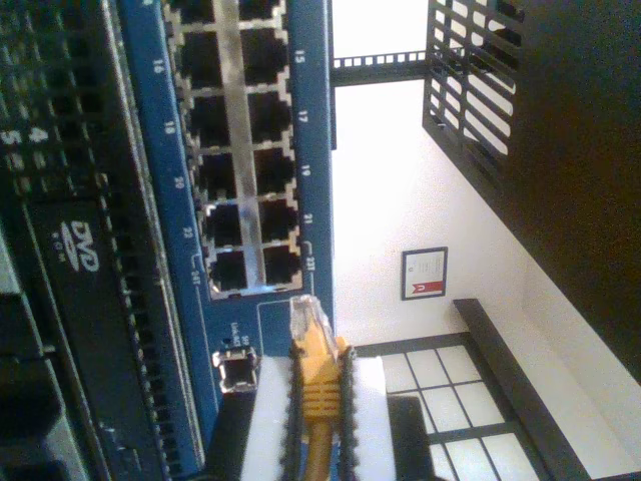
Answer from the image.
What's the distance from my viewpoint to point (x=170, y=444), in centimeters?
Approximately 17.4 cm.

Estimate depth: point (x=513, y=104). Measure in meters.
0.387 m or so.

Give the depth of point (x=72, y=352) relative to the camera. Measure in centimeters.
15.2 cm or so.

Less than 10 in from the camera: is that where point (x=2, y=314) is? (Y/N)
Y.

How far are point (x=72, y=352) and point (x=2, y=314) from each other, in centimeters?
I get 1.9 cm.

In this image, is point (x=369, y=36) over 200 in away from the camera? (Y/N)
N.

